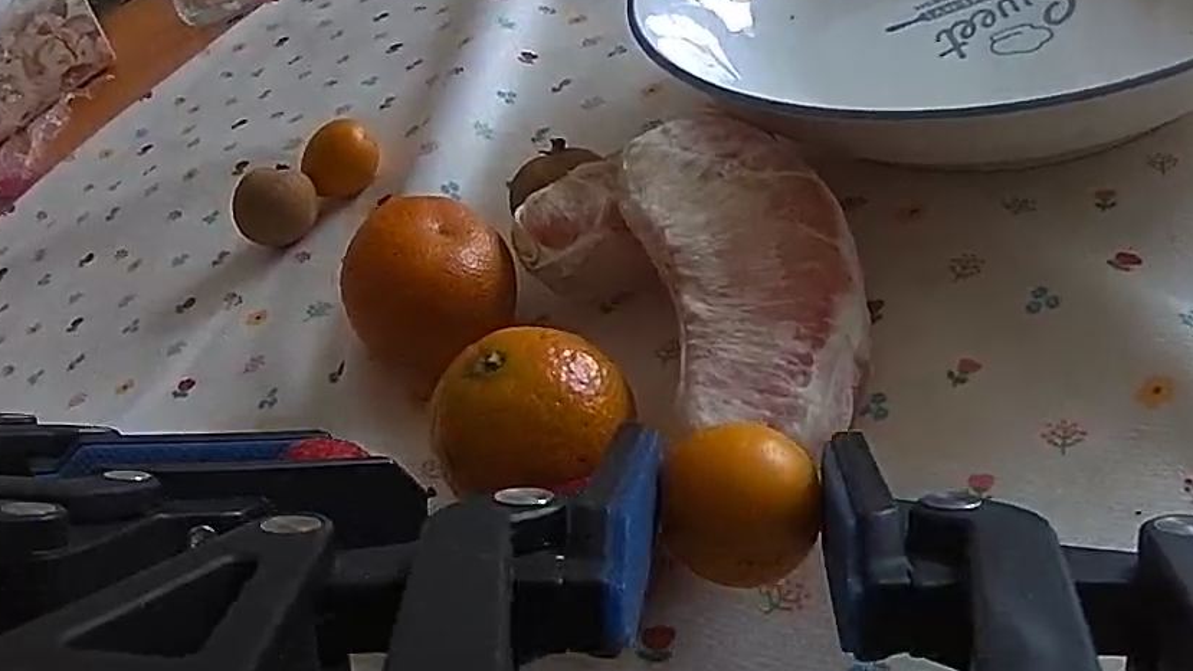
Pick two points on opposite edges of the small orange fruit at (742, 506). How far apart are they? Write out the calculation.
Real size ≈ 2.1 cm
Edge pixels: (742, 422), (742, 588)
Apparent size = 588 − 422 = 166 px
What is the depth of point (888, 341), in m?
0.220
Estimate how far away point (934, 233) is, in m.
0.243
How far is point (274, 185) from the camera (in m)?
0.312
